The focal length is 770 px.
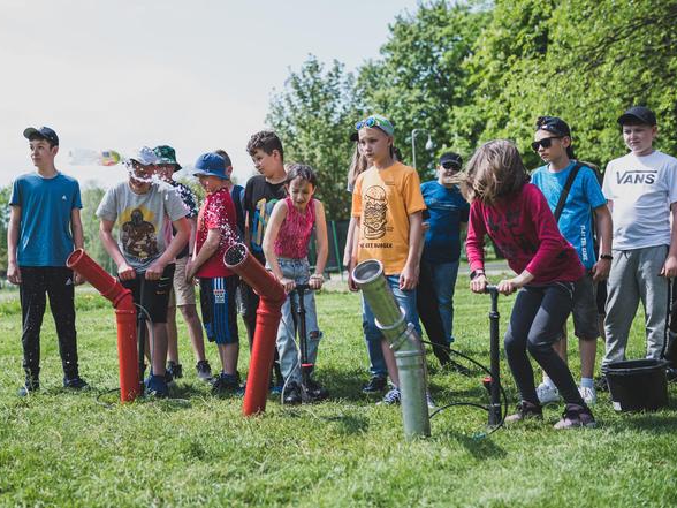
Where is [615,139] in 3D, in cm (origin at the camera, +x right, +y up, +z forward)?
(647, 267, 1793)

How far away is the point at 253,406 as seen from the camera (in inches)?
211

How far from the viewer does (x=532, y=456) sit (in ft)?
13.4

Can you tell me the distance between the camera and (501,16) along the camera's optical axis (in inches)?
865

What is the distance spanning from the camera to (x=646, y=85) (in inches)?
635

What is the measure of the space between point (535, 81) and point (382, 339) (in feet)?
45.2

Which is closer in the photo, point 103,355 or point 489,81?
point 103,355

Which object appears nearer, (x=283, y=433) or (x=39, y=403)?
(x=283, y=433)

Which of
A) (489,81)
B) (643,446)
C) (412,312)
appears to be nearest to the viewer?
(643,446)

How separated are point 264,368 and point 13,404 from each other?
2.15 m

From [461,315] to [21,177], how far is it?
744 cm

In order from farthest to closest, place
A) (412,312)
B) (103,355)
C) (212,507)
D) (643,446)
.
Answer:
(103,355), (412,312), (643,446), (212,507)

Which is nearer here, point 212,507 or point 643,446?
point 212,507

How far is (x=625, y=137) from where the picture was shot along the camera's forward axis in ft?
19.6

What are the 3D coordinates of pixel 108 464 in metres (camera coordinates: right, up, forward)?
(-1.25, -1.15, 4.22)

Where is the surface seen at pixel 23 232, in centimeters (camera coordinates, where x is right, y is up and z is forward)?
(-278, 19, 686)

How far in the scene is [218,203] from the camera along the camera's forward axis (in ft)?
21.0

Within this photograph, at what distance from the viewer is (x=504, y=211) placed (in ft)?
15.9

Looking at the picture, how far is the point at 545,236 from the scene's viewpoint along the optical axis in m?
4.64

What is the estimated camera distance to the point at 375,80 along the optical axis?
43.3m

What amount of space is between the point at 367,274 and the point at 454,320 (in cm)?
714

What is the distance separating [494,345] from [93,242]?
75602 millimetres

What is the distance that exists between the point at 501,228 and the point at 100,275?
301 cm
